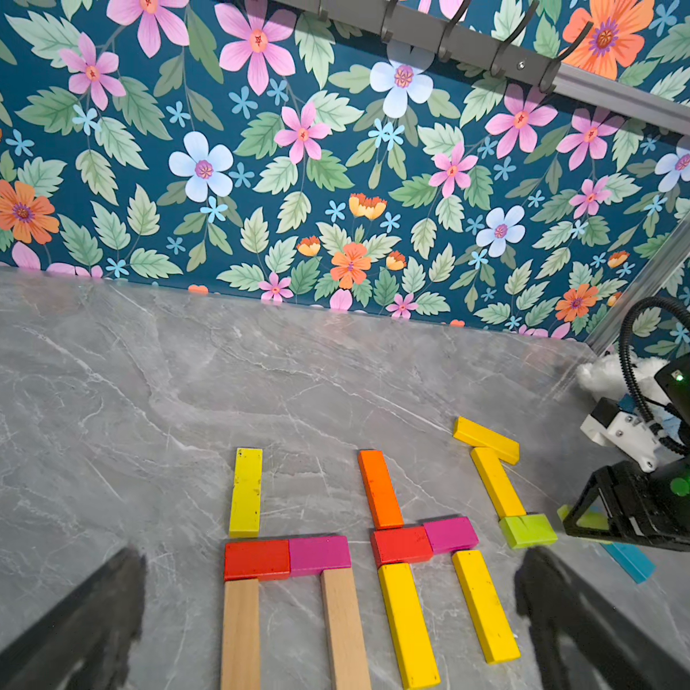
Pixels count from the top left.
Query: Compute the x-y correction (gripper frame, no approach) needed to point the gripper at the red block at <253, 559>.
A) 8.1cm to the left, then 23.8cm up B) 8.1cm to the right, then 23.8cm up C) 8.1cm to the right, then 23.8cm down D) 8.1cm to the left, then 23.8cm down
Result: D
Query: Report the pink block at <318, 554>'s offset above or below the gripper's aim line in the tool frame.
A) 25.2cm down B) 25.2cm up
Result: A
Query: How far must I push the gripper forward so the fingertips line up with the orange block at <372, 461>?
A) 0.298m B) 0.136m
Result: A
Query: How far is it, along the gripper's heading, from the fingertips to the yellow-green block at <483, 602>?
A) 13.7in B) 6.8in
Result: B
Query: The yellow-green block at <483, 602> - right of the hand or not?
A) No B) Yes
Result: B
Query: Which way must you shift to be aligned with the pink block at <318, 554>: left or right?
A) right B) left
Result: B
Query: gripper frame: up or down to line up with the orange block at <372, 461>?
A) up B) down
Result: B
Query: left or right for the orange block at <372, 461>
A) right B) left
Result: A
